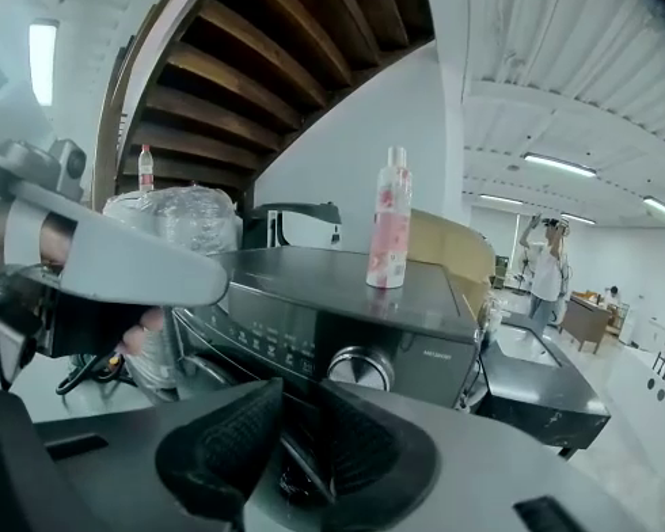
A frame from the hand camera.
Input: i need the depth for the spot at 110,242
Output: Approximately 42 millimetres.
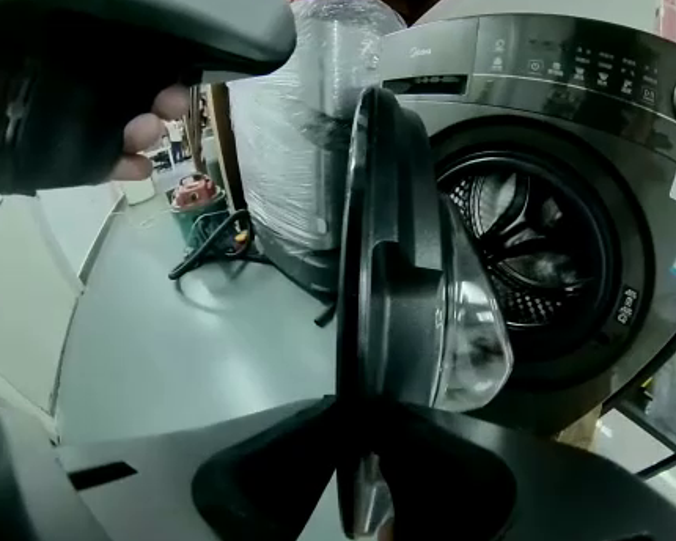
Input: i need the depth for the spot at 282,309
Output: Approximately 1007 millimetres.
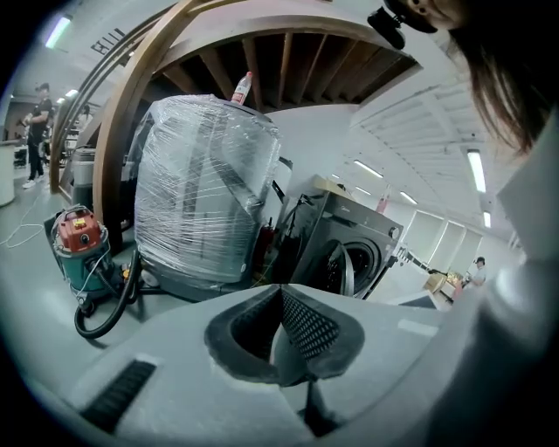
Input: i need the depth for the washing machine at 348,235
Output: Approximately 613 millimetres.
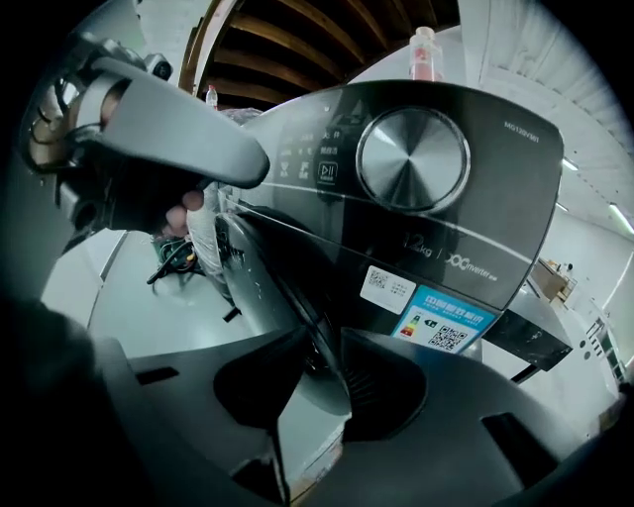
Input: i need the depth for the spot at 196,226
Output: Approximately 704 millimetres.
